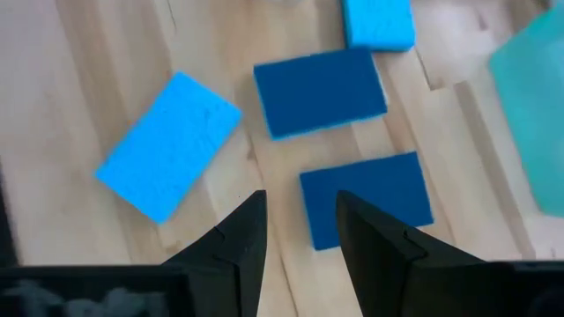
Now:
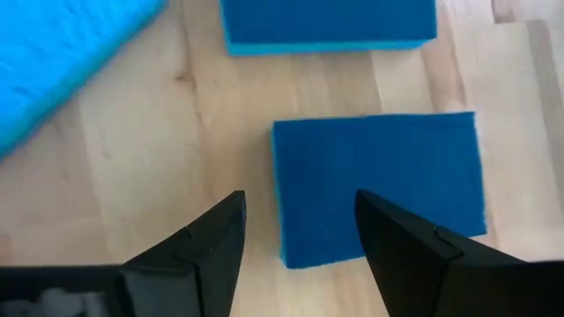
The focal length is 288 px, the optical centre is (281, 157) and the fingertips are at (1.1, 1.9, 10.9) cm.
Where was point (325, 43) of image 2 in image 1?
[323, 125]
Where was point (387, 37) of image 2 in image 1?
[358, 116]
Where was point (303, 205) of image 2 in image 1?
[321, 217]
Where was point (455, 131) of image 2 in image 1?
[406, 165]
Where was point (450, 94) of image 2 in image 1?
[406, 141]
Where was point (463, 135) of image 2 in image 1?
[412, 167]
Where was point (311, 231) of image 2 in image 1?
[327, 229]
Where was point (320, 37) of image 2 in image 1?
[319, 124]
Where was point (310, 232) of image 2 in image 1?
[326, 230]
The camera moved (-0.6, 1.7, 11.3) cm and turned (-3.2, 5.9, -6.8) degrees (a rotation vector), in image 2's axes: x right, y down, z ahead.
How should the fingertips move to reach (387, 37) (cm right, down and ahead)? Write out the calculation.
Same point in image 1: (358, 116)
Lens distortion: small
With the camera's turn undone = (358, 116) rotated by (3.2, -5.9, 6.8) degrees = (333, 108)
Parallax in y = 108 - 37 = 71 px
Pixels from centre = 108 - 157 = -49 px
Depth = (focal length * move down - pixels from centre * move ahead) / parallax = (288 * 1.7 - (-49) * 11.3) / 71 = (489.6 - (-553.7)) / 71 = 1043.3 / 71 = 14.7 cm
Right of the camera = (x - centre x) * depth / focal length = (387 - 281) * 14.7 / 288 = 5.4 cm
Down from the camera = (y - centre y) * depth / focal length = (37 - 157) * 14.7 / 288 = -6.1 cm
Offset = (right, down, depth) - fingertips = (5.4, -6.1, 14.7) - (1.1, 1.9, 10.9) = (4.3, -8.0, 3.8) cm
If I closed now, would that point be between the fingertips? no
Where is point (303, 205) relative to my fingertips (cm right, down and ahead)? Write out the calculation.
Same point in image 1: (321, 217)
Lens distortion: small
With the camera's turn undone = (321, 217) rotated by (3.2, -5.9, 6.8) degrees = (285, 203)
Parallax in x = 285 - 303 = -18 px
Pixels from centre = 285 - 281 = 4 px
Depth = (focal length * move right - pixels from centre * move ahead) / parallax = (288 * (-0.6) - 4 * 11.3) / (-18) = (-172.8 - 45.2) / (-18) = -218 / (-18) = 12.1 cm
Right of the camera = (x - centre x) * depth / focal length = (303 - 281) * 12.1 / 288 = 0.9 cm
Down from the camera = (y - centre y) * depth / focal length = (205 - 157) * 12.1 / 288 = 2.0 cm
Offset = (right, down, depth) - fingertips = (0.9, 2.0, 12.1) - (1.1, 1.9, 10.9) = (-0.2, 0.1, 1.2) cm
If I closed now, would that point be between the fingertips? maybe
